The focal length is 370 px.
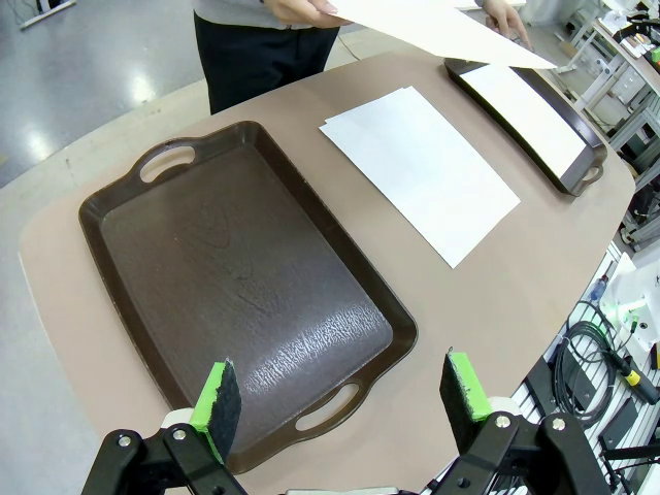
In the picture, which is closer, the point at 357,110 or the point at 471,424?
the point at 471,424

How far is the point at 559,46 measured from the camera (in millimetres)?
2873

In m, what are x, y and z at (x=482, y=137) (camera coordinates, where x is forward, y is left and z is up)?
(0.636, -0.289, 0.214)

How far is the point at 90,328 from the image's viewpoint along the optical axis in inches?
15.19

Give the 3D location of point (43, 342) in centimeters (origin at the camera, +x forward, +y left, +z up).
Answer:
(111.8, 110.1, -35.3)

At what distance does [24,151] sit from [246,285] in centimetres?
181.3

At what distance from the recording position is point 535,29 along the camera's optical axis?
9.532 feet

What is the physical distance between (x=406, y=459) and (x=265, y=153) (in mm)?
447

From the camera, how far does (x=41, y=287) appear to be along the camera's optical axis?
0.388 m

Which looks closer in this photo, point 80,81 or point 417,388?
point 417,388

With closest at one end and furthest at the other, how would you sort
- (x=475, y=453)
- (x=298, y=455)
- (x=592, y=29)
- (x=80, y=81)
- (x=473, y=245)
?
(x=475, y=453) → (x=298, y=455) → (x=473, y=245) → (x=80, y=81) → (x=592, y=29)

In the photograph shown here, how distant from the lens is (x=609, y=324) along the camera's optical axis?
710 millimetres

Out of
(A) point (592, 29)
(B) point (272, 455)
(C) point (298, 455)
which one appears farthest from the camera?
(A) point (592, 29)

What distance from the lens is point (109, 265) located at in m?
0.410

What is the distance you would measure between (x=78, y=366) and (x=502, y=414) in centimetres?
45.1

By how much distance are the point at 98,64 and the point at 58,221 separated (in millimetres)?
1892

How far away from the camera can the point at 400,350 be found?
42.9cm

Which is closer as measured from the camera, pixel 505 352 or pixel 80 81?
pixel 505 352

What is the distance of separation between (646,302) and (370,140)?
0.734 metres

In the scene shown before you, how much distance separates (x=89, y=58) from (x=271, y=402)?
2305mm

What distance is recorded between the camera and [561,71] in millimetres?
2627

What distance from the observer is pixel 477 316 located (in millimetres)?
488

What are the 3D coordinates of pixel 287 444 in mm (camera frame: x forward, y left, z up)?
(356, 43, -204)
